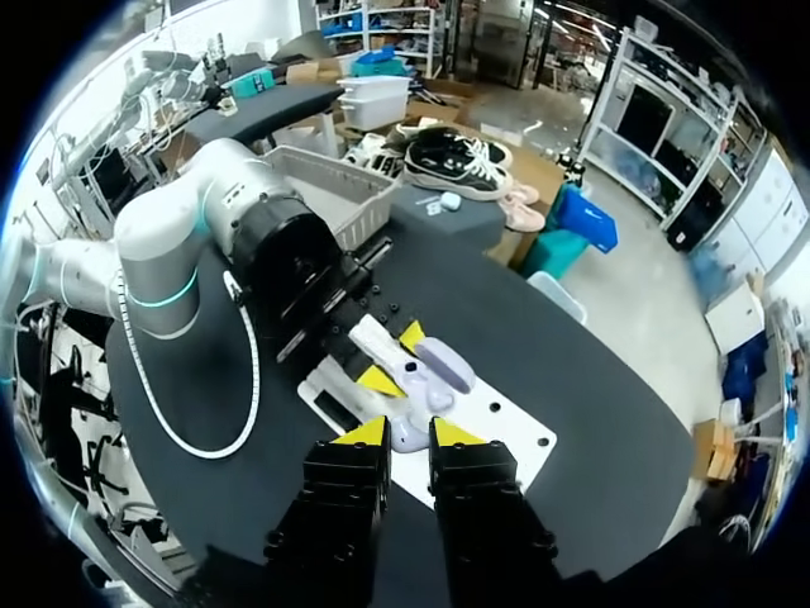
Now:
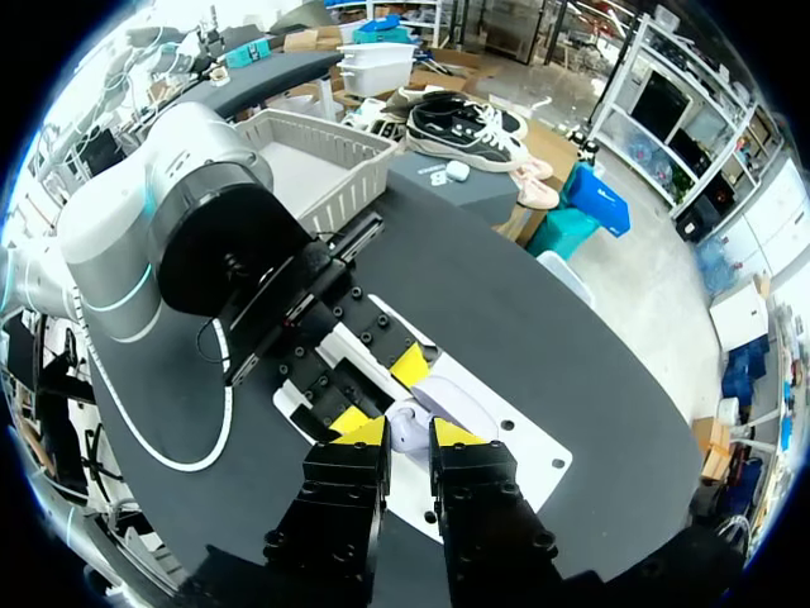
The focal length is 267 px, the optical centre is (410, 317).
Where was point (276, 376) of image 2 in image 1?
[301, 371]
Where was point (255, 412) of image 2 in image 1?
[279, 402]
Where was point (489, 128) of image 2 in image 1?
[477, 161]
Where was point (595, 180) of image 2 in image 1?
[582, 200]
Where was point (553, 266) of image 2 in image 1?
[544, 286]
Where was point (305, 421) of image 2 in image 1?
[328, 403]
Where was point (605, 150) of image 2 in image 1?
[594, 169]
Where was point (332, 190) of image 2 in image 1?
[346, 222]
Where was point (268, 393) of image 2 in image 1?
[293, 386]
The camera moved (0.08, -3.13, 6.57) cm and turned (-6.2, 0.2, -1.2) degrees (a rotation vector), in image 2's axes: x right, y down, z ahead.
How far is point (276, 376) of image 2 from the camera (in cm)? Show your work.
In image 1: (301, 371)
Lens distortion: too large to triangulate
Depth: about 26.0 cm
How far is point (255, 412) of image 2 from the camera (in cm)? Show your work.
In image 1: (279, 402)
Lens distortion: too large to triangulate
Depth: about 24.5 cm
